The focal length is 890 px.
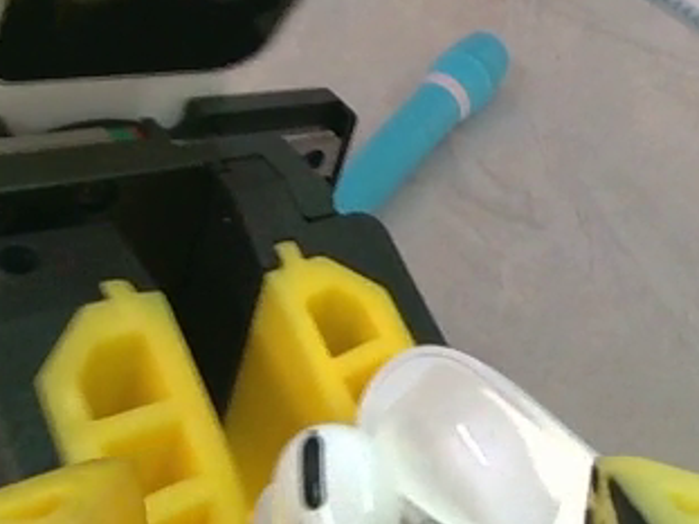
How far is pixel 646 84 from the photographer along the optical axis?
2.070ft

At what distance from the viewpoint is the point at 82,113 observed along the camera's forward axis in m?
0.142

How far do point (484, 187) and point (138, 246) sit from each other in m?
0.431

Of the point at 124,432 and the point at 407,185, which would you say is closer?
the point at 124,432

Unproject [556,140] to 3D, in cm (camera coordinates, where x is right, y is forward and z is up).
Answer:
(13.8, 58.5, 8.2)

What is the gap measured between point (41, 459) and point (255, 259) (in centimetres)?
4.4

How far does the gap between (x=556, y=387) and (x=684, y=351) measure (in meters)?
0.075

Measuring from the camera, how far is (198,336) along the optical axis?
152mm

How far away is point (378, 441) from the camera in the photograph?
0.115m

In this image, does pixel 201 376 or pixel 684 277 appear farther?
pixel 684 277

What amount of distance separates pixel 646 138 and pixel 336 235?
1.628 ft

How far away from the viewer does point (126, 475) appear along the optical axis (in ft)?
0.294

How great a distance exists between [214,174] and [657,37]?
2.023 ft

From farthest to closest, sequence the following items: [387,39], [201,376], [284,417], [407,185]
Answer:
[387,39] > [407,185] > [201,376] > [284,417]

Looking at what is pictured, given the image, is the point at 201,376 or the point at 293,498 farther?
the point at 201,376

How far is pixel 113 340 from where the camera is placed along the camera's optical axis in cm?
11.2

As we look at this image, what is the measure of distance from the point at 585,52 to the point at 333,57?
192mm

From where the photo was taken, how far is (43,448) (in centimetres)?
10.2

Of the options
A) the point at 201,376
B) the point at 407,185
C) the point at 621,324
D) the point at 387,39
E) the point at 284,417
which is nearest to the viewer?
the point at 284,417

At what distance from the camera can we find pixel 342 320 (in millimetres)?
135

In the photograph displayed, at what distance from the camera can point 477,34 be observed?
597mm

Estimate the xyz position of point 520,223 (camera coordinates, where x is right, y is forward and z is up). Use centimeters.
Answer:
(10.3, 53.3, 2.4)

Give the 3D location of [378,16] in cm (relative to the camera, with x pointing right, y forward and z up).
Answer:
(2.4, 69.2, 19.7)
